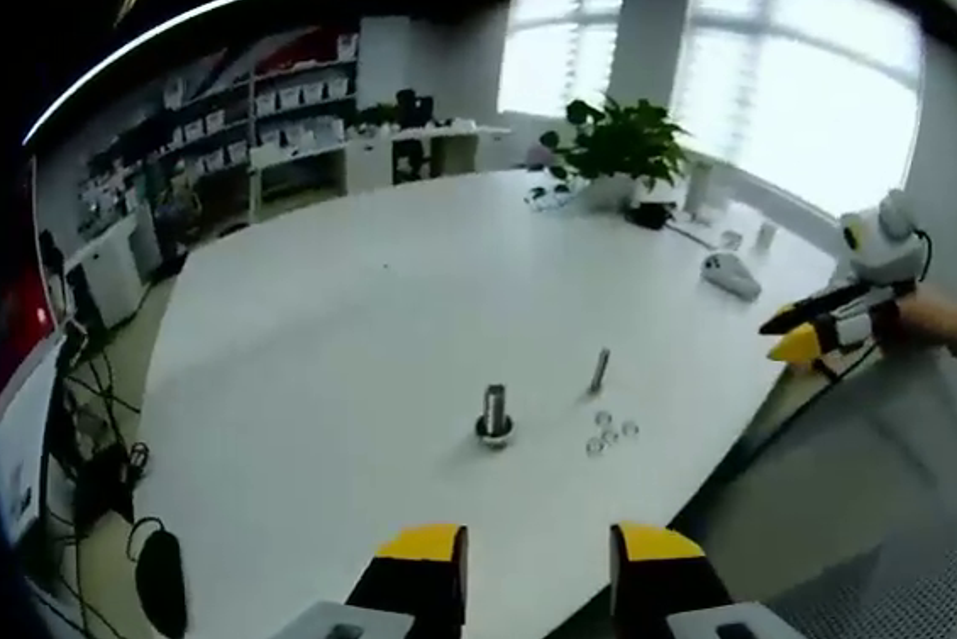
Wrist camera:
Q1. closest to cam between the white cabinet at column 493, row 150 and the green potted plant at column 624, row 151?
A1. the green potted plant

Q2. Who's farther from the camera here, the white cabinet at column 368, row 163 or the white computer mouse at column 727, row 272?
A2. the white cabinet

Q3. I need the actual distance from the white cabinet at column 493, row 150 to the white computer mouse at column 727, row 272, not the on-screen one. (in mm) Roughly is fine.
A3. approximately 3439 mm

